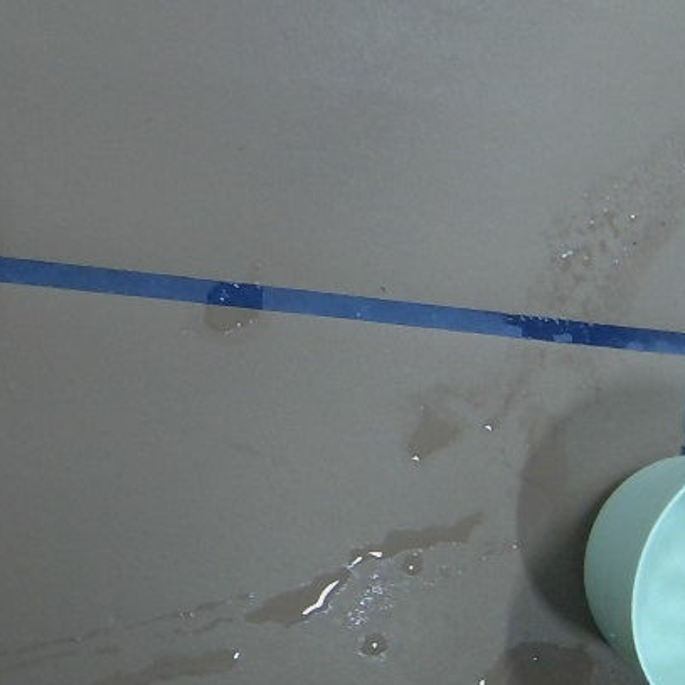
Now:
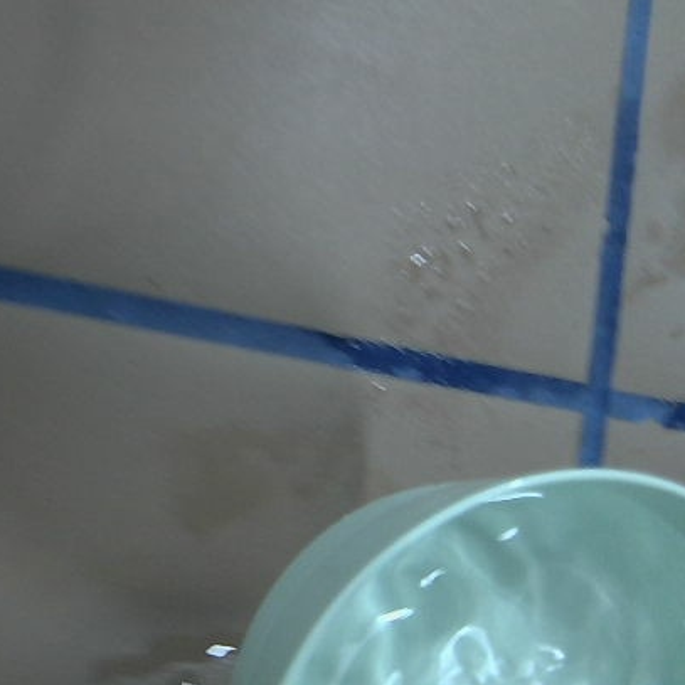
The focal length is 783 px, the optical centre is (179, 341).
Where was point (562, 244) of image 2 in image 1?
[674, 233]
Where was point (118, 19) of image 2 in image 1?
[349, 104]
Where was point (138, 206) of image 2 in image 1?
[370, 236]
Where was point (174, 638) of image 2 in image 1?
[409, 531]
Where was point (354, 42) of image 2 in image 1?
[515, 99]
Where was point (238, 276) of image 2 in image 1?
[440, 279]
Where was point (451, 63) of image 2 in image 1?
[587, 105]
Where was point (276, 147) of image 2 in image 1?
[463, 183]
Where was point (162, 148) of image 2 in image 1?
[384, 193]
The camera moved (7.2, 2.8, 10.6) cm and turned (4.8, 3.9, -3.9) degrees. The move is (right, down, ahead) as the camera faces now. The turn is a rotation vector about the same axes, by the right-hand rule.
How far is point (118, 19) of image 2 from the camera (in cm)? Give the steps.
Match in image 1: (349, 104)
Lens distortion: small
Corrected for the turn = (349, 104) rotated by (-4.8, -3.9, 3.9) degrees = (304, 186)
Shift in x = 304 − 118 = 186 px
Pixels from centre = 304 − 179 = 125 px
Depth = (focal length × move right − pixels from centre × move ahead) / shift = (783 × 7.2 − 125 × 10.6) / 186 = (5637.6 − 1325) / 186 = 4312.6 / 186 = 23.2 cm
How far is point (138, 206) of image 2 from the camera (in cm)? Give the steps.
Match in image 1: (370, 236)
Lens distortion: small
Corrected for the turn = (370, 236) rotated by (-4.8, -3.9, 3.9) degrees = (318, 314)
Shift in x = 318 − 138 = 180 px
Pixels from centre = 318 − 179 = 139 px
Depth = (focal length × move right − pixels from centre × move ahead) / shift = (783 × 7.2 − 139 × 10.6) / 180 = (5637.6 − 1473.4) / 180 = 4164.2 / 180 = 23.1 cm
